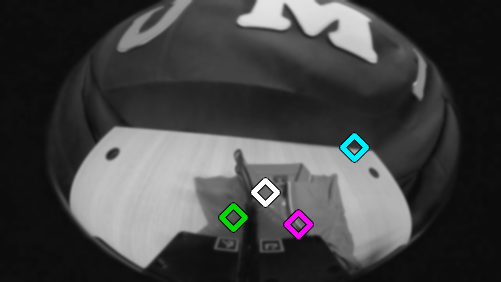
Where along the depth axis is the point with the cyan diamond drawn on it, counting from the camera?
36.2 cm
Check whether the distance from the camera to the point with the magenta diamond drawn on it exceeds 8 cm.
yes
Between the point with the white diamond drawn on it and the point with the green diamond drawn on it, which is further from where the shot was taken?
the point with the white diamond drawn on it
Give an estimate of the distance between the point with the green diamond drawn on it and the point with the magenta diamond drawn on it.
12.7 cm
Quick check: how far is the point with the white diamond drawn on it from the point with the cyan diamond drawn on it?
42.3 cm
